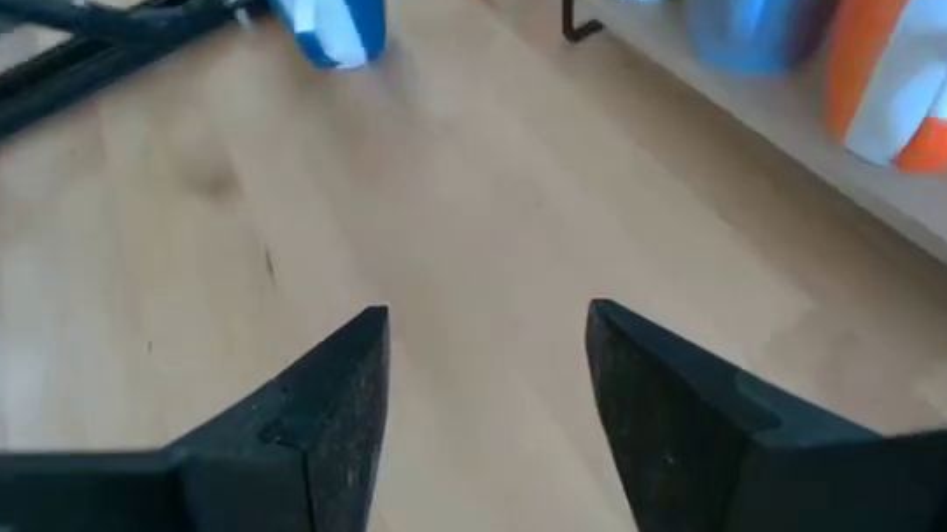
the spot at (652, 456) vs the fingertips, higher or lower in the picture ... lower
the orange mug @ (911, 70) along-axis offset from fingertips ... 124 millimeters
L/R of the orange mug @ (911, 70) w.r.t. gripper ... right
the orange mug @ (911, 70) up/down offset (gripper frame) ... 39 millimeters up
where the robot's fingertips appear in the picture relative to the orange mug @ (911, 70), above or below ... below
